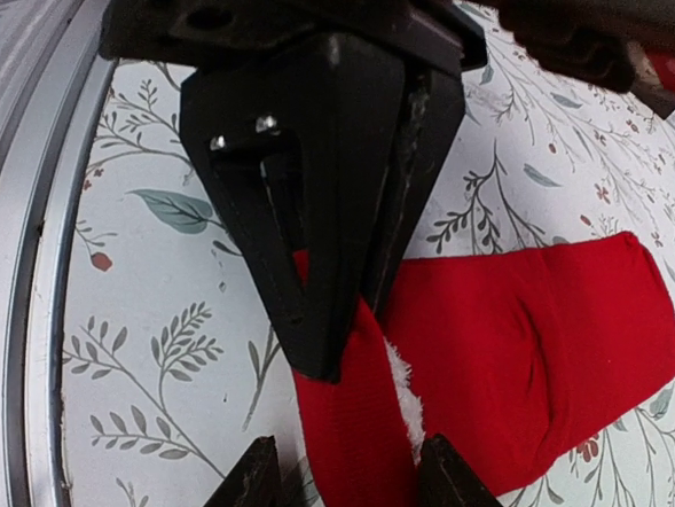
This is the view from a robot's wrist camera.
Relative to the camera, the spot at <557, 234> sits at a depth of seventeen centimetres.
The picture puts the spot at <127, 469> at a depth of nine centimetres.
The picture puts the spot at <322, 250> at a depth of eight centimetres.
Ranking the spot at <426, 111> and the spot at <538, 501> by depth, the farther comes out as the spot at <538, 501>.
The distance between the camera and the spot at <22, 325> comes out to ten centimetres.
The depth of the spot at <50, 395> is nine centimetres.
